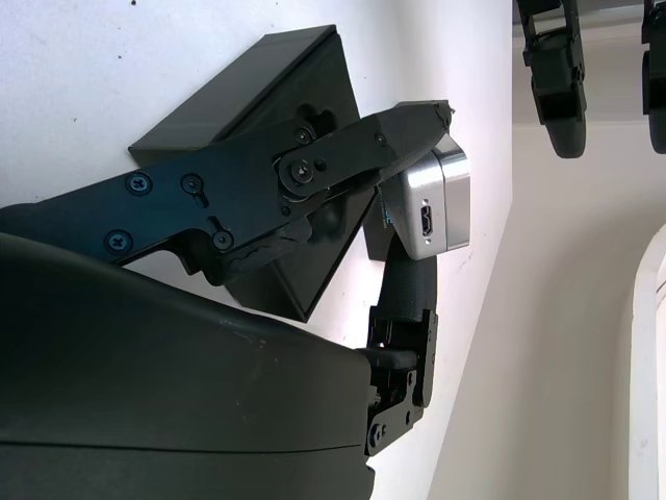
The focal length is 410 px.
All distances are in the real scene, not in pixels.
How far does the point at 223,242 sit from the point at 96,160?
0.283 ft

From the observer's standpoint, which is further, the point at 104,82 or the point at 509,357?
the point at 509,357

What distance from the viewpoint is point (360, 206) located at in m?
0.20

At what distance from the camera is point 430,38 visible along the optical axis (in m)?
0.41

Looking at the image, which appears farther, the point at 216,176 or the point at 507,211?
the point at 507,211

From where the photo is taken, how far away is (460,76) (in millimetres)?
515

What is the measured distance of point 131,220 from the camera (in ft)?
0.23

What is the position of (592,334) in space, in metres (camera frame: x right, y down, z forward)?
(0.536, 0.179, 0.867)

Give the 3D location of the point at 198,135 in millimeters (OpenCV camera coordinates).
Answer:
(-46, -37, 130)

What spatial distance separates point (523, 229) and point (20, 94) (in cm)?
106.0

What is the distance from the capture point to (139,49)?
14.7 centimetres

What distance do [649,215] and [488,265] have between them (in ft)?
1.53

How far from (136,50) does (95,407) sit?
13.9cm

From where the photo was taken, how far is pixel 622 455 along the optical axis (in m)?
0.73

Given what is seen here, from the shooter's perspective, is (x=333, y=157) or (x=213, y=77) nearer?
(x=333, y=157)

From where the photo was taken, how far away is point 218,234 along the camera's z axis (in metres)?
0.08

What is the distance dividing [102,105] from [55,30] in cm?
2.3

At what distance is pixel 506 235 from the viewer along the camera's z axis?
3.350ft

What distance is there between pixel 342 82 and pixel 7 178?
0.13 meters

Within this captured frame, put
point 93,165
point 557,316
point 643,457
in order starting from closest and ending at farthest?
point 93,165 → point 643,457 → point 557,316

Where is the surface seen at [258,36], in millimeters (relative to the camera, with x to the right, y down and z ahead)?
(-41, -105, 199)

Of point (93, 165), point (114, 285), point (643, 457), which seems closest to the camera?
point (114, 285)

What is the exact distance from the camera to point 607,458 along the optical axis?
732 mm
